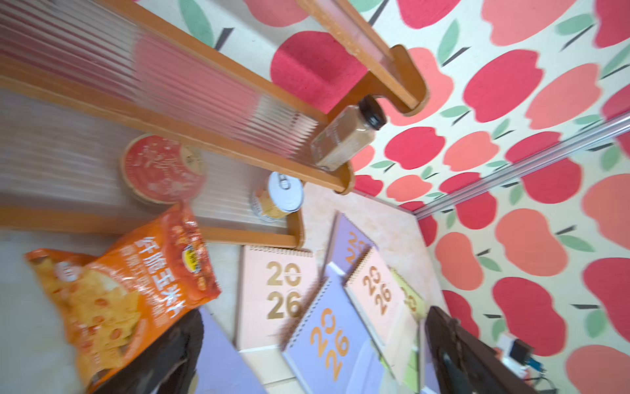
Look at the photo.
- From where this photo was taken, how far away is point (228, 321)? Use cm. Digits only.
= 30.3
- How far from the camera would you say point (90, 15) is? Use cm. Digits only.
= 20.6
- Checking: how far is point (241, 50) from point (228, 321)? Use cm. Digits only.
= 36.7
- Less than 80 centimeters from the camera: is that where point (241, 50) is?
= yep
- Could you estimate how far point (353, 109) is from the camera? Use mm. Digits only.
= 275
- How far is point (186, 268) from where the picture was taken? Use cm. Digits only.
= 25.5
